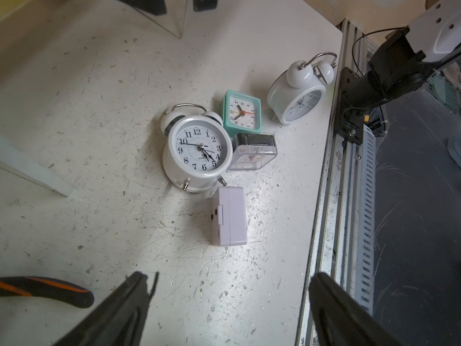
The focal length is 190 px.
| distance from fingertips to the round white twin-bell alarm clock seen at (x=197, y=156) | 160 mm |
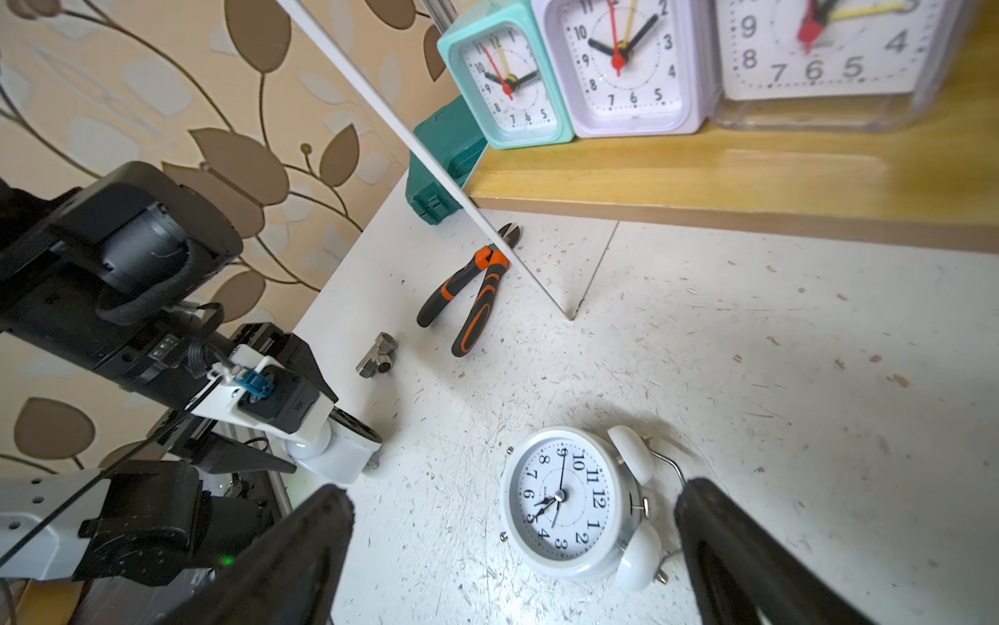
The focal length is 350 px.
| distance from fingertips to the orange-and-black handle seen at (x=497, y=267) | 309 mm |
